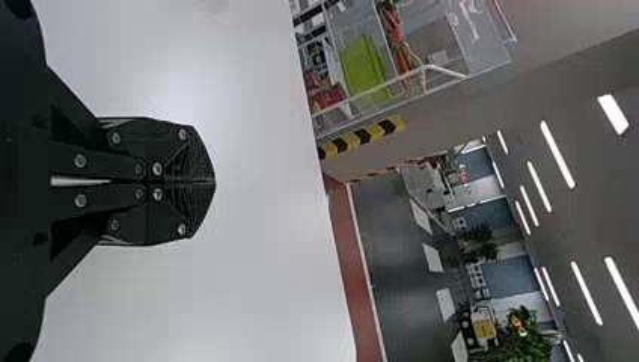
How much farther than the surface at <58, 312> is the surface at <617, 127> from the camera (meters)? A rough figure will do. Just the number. 3.2
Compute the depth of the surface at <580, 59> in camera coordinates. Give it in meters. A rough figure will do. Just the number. 2.0
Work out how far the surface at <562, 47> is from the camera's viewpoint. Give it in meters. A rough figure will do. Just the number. 2.0
